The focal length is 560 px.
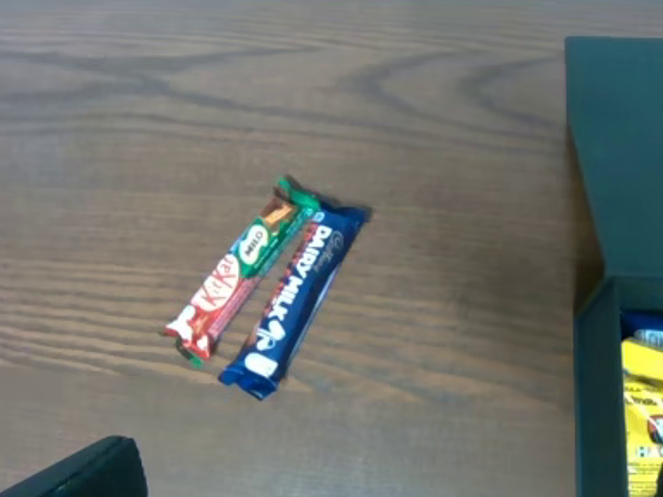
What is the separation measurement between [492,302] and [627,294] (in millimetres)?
93

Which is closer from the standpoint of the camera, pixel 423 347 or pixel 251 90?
pixel 423 347

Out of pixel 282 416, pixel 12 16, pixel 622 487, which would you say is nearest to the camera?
pixel 622 487

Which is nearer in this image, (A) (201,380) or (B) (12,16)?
(A) (201,380)

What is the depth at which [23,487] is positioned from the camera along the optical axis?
3.02 inches

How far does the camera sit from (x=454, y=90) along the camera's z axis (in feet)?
1.470

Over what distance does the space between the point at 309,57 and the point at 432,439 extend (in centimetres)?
32.6

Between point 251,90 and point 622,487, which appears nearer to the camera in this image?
point 622,487

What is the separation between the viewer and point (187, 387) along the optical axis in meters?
0.387

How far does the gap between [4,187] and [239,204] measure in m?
0.199

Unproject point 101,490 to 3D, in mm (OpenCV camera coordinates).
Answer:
(-35, 37, 87)

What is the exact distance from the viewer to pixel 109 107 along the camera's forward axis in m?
0.501

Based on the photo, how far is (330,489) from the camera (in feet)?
1.129

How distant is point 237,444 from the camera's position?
0.366m

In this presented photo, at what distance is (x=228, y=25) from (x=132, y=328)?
0.920ft

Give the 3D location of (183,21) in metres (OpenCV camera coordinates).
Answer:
(-0.130, -0.204, 0.528)

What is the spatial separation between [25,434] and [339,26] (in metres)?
0.395

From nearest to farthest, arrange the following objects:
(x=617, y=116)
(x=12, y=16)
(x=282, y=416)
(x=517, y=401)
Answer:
(x=517, y=401) < (x=282, y=416) < (x=617, y=116) < (x=12, y=16)

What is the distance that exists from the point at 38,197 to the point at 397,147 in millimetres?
288

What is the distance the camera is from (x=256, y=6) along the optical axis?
1.712 feet

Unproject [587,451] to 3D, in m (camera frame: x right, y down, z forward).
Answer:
(0.150, 0.119, 0.309)

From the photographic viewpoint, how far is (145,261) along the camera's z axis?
43.2cm

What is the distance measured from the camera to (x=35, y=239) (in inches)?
18.03
